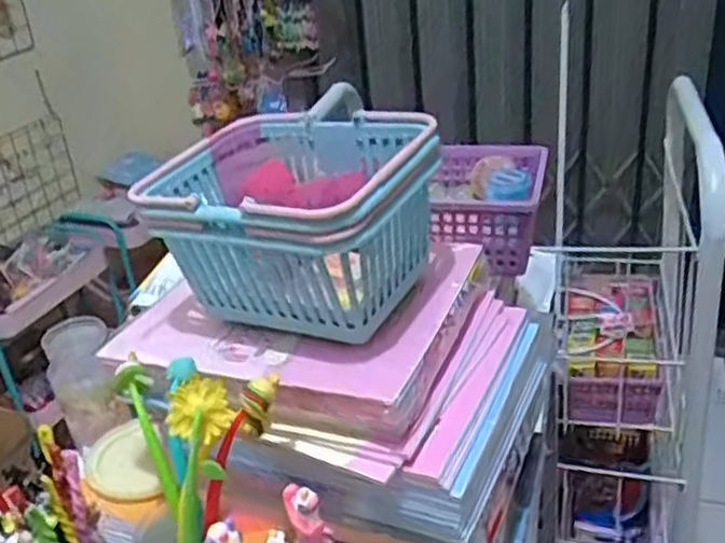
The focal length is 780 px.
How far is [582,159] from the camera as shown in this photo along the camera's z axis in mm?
2180

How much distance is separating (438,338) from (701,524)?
1.736 meters

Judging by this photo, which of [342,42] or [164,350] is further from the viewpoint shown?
[342,42]

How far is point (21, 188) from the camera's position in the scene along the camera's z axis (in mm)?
1953

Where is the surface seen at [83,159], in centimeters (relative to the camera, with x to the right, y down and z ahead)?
(-75.4, -30.2, 209.8)

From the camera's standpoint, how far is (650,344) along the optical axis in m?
0.969

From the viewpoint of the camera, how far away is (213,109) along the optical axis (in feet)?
5.625

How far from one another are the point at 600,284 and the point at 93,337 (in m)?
0.788

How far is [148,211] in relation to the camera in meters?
0.439

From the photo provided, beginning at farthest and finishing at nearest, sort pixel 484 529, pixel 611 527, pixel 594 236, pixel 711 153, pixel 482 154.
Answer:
1. pixel 594 236
2. pixel 611 527
3. pixel 711 153
4. pixel 482 154
5. pixel 484 529

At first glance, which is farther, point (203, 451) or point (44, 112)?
point (44, 112)

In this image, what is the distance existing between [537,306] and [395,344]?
64.0 cm

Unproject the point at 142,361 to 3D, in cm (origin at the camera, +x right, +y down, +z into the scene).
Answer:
(-13.5, 5.5, 47.6)

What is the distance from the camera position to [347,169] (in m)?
0.504

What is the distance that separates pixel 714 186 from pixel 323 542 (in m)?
0.737

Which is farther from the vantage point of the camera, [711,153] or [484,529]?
[711,153]

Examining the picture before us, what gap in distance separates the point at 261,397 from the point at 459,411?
12.9 centimetres

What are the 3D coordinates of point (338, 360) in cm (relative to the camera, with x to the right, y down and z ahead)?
(-1.4, 5.1, 44.2)

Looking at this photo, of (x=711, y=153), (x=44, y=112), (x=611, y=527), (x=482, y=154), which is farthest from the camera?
(x=44, y=112)

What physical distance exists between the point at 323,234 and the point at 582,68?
141.6 cm

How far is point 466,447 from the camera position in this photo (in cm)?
43.8

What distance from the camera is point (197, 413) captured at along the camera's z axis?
39.8 cm

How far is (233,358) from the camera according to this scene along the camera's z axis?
46.3cm
